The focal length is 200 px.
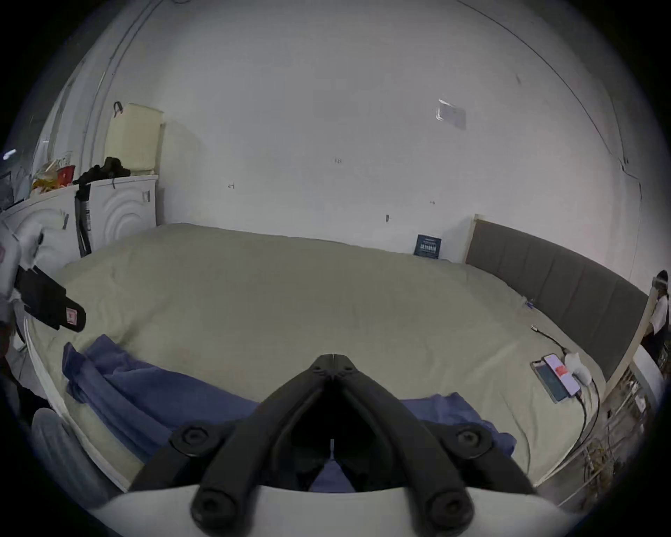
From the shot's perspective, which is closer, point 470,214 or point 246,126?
point 246,126

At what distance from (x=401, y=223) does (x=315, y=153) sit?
651mm

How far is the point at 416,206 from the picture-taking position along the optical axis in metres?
1.100

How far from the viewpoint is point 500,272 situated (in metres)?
0.778

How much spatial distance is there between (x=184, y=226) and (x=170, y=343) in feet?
3.394

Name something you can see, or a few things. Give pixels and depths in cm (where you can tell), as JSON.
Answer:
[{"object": "grey headboard", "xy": [567, 284]}, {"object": "blue shirt", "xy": [152, 393]}, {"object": "bed", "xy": [290, 290], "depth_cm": 50.1}]

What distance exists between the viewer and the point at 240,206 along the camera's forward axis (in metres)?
1.097

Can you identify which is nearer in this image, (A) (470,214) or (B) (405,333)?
(B) (405,333)

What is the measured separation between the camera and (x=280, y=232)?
3.787 feet

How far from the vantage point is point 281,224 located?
1138mm

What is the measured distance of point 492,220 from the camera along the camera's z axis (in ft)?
3.609

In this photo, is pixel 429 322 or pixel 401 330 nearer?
pixel 401 330

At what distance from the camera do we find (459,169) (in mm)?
1001

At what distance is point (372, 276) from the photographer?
0.675 meters

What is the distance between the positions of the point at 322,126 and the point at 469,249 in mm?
1165

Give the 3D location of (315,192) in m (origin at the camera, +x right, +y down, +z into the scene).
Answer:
(-0.116, -0.435, 1.078)

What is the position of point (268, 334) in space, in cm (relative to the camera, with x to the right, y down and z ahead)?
(-12.4, 12.1, 34.1)

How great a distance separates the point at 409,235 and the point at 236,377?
115.9 centimetres
